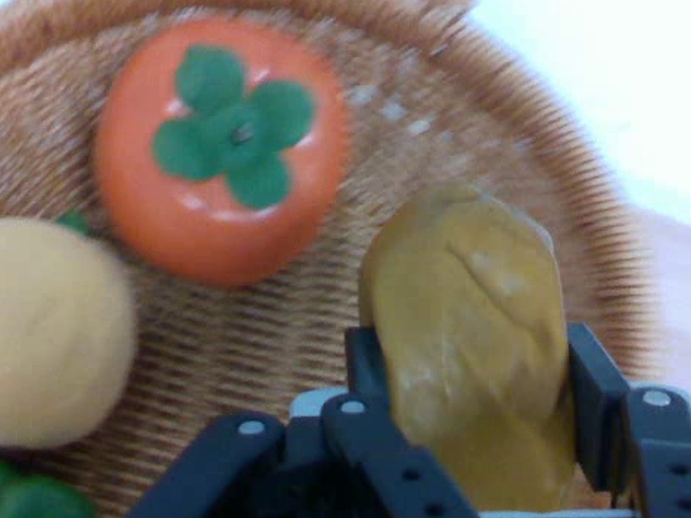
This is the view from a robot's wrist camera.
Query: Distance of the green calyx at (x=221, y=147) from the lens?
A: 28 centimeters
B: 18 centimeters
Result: A
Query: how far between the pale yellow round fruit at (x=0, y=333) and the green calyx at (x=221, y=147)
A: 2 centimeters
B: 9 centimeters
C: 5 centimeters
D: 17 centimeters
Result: B
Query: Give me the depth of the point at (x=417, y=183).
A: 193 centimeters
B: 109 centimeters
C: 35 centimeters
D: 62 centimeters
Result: C
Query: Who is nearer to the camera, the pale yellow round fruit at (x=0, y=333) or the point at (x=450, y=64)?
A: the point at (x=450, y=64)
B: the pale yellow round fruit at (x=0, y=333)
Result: B
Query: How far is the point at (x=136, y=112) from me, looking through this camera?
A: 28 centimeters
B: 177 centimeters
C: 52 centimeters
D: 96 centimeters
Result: A
